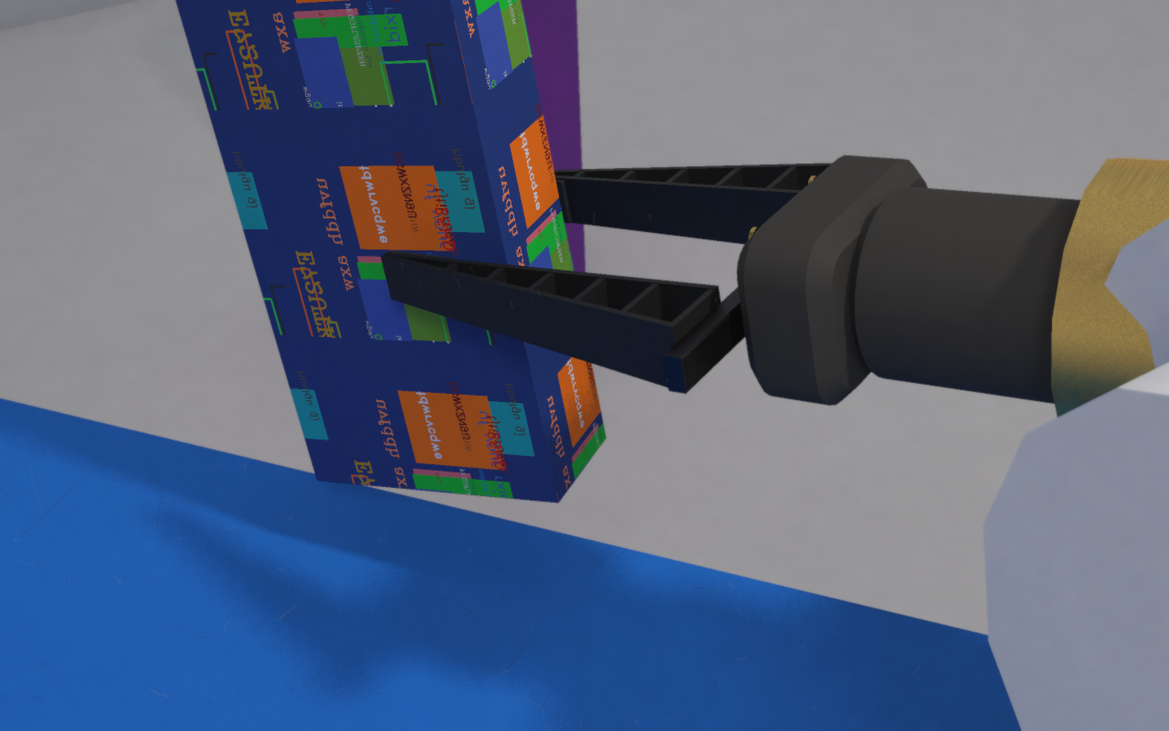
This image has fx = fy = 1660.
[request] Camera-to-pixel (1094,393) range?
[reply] roughly 37.6 centimeters
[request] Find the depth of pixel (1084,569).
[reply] roughly 23.2 centimeters
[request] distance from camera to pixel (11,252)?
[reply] roughly 236.5 centimeters
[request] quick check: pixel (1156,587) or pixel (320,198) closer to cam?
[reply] pixel (1156,587)
